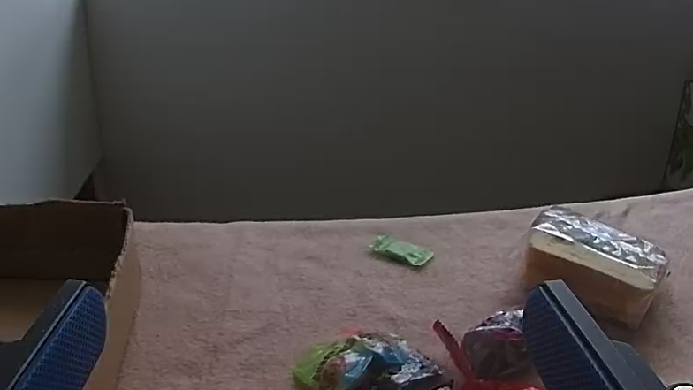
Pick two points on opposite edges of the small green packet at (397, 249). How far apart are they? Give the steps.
True span ≈ 4.9 cm
Opposite edges: (372, 241), (429, 260)
Span in pixels = √((429 − 372)² + (260 − 241)²) = 60 px
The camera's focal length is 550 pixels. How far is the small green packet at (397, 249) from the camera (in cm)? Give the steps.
Depth = focal length × true span / span in pixels = 550 × 4.9 / 60 = 44.9 cm
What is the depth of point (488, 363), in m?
0.284
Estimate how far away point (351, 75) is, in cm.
88.0
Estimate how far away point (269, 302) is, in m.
0.367
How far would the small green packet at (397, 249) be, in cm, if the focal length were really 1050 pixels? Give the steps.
Depth = focal length × true span / span in pixels = 1050 × 4.9 / 60 = 85.8 cm
